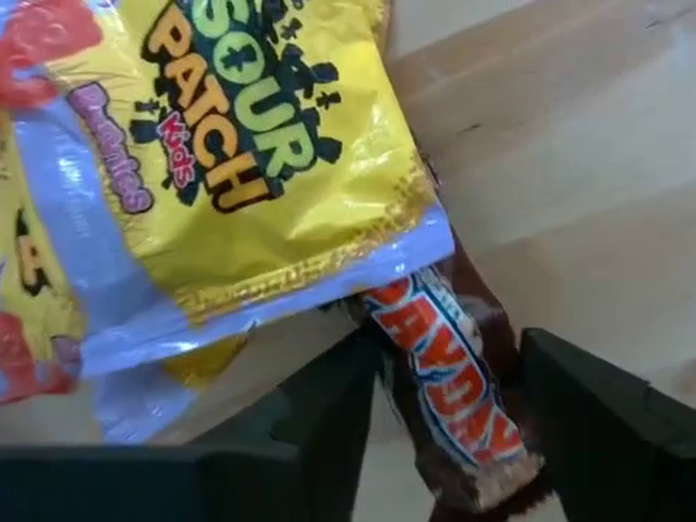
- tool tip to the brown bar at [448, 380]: 1.6 centimetres.
